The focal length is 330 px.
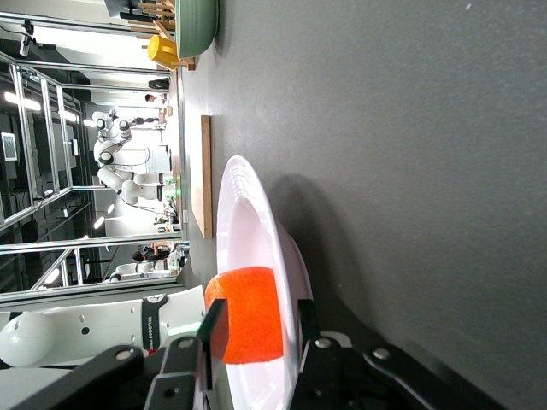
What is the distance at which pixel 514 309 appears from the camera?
84 millimetres

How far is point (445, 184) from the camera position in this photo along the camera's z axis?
0.103 metres

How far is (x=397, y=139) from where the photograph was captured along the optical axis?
0.405 ft

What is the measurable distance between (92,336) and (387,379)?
731mm

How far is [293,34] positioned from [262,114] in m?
0.083

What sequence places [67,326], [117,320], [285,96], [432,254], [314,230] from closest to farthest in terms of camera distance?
[432,254], [314,230], [285,96], [67,326], [117,320]

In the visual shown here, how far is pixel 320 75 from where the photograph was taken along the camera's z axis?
0.179m

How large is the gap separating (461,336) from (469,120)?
6.5 centimetres

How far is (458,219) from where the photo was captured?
0.325ft

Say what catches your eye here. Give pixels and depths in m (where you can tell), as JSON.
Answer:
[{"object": "plate", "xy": [249, 213]}, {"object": "orange", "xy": [252, 312], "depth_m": 0.203}]

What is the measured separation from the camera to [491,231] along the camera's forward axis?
0.089 meters

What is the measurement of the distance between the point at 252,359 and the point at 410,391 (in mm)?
133

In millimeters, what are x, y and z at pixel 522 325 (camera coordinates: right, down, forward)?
(62, 30, 83)

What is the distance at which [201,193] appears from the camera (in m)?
0.678

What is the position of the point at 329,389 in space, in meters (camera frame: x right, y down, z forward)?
(0.014, 0.049, 0.088)

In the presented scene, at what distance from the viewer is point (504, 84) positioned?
84mm

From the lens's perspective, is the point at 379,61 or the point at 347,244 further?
the point at 347,244

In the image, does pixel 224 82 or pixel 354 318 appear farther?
pixel 224 82
